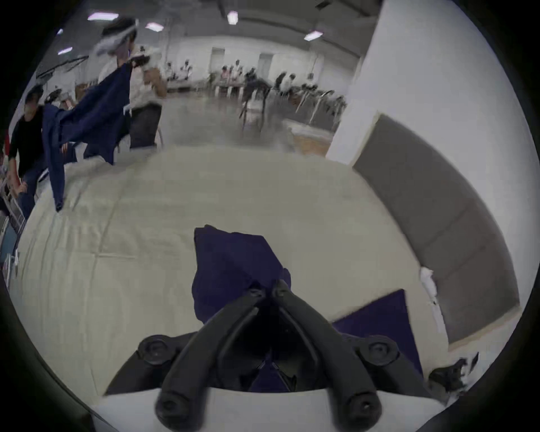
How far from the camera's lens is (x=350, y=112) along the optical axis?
3.226 ft

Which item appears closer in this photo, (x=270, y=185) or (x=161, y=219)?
(x=161, y=219)

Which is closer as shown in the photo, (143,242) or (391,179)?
(143,242)

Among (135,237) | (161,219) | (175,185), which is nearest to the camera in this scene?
(135,237)

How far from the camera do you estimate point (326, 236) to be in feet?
1.62

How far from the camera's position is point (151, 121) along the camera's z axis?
2.301ft

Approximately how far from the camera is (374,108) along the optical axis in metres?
0.75

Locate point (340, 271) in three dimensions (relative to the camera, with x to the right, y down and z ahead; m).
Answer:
(0.199, 0.156, 0.411)

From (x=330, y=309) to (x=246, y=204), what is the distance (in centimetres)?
38.8

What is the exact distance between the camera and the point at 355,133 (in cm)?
95.7

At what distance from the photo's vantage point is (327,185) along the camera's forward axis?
0.74m

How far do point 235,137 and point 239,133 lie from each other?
21.1 centimetres

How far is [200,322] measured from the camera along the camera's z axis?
248 mm

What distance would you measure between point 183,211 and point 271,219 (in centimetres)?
26.6

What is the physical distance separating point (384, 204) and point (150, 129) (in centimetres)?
137.2

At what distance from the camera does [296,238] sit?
45.7cm

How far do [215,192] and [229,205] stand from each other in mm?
76

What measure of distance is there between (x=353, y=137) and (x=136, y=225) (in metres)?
1.32

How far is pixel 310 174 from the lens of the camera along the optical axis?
2.528 feet

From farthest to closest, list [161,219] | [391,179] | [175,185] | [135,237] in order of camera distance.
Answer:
[391,179] → [175,185] → [161,219] → [135,237]

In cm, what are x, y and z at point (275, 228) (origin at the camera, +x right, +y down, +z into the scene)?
(1.5, 3.6, 46.6)

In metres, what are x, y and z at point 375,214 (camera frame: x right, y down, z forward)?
(0.520, -0.009, 0.681)
